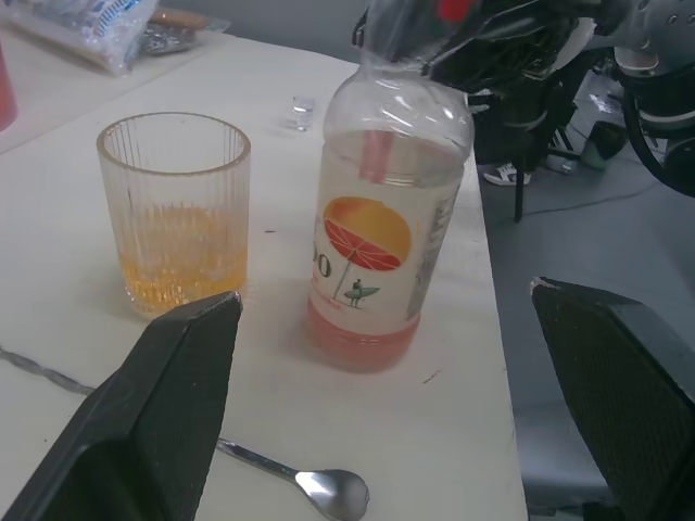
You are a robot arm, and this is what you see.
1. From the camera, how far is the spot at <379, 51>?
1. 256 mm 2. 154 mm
2.
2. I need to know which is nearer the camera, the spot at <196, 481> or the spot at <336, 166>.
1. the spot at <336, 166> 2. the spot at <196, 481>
2.
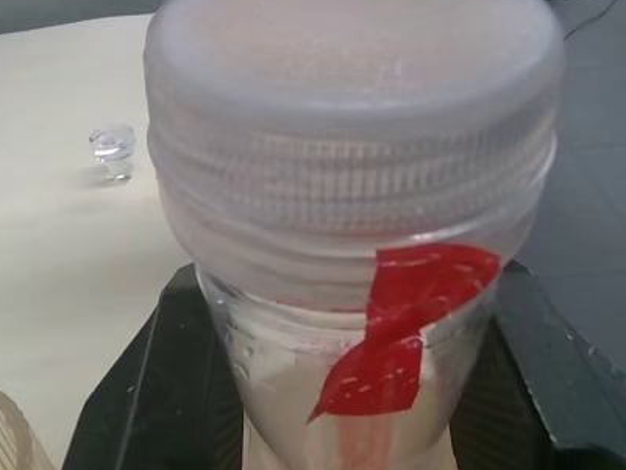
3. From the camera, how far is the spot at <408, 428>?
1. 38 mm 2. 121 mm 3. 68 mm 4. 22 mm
3.
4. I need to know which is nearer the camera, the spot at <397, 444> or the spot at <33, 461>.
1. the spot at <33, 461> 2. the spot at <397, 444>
2.
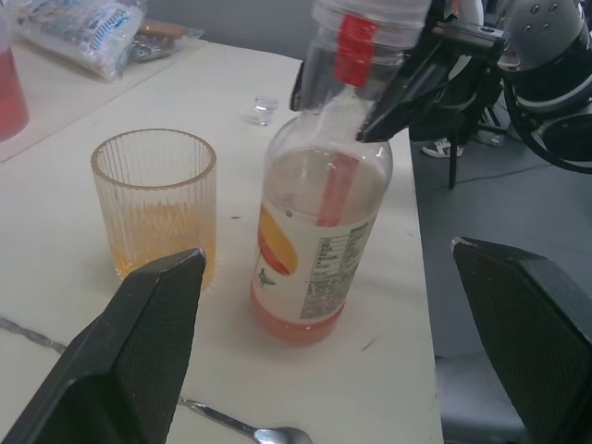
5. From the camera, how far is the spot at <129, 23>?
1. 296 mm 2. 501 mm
2.
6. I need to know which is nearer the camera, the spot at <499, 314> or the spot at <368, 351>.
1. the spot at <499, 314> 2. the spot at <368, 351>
1.
